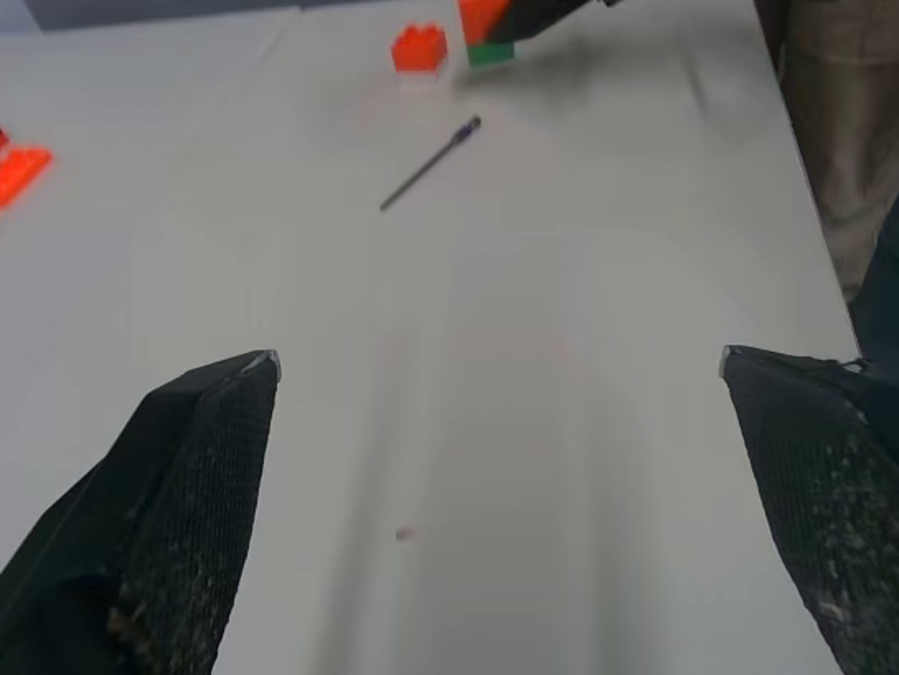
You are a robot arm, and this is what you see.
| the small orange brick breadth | 4 centimetres |
